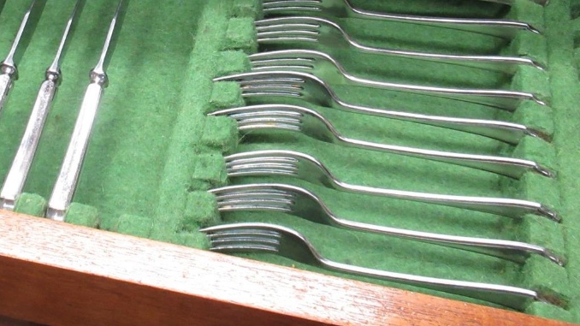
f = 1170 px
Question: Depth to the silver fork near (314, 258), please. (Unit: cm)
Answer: 64.6cm

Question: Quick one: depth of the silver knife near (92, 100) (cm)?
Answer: 70.3cm

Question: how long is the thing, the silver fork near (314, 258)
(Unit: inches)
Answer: 7.9in

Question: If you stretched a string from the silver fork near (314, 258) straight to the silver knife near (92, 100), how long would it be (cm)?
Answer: 16.2cm

